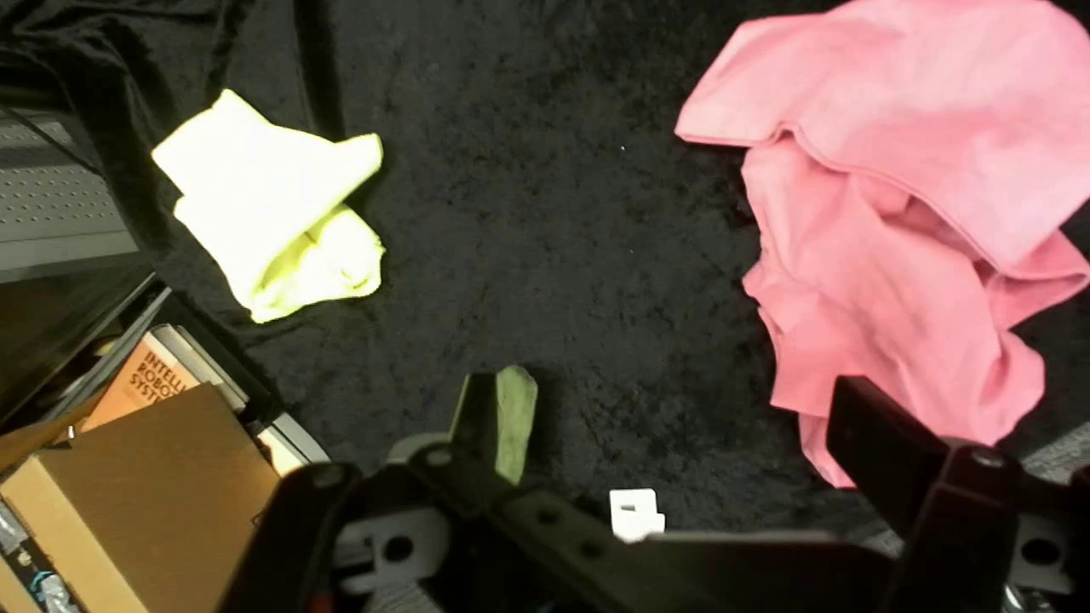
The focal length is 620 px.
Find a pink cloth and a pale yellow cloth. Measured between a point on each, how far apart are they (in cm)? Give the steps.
Pink cloth: pixel (903, 103), depth ~ 32.8 cm
Pale yellow cloth: pixel (262, 177), depth ~ 43.2 cm
Offset in the image plane ~ 38.4 cm
Depth offset = 43.2 - 32.8 = 10.4 cm
Total distance = sqrt(offset in the image plane**2 + depth offset**2) = sqrt(38.4**2 + 10.4**2) = 39.8 cm
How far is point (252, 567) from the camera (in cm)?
8.7
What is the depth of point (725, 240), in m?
0.395
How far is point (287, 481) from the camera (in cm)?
10.7
